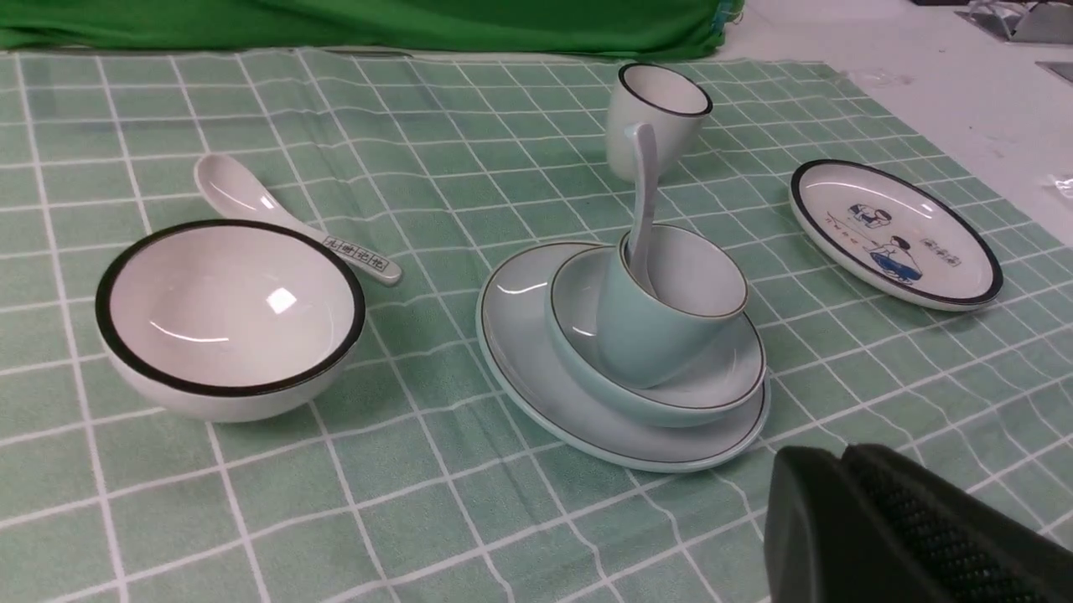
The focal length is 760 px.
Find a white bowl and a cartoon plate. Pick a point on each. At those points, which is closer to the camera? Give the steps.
White bowl: pixel (232, 302), depth ≈ 37.4 cm
Cartoon plate: pixel (888, 231), depth ≈ 67.8 cm
Depths: 37.4 < 67.8
Answer: white bowl
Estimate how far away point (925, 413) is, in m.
0.510
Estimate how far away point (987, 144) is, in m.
0.924
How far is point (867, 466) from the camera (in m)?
0.106
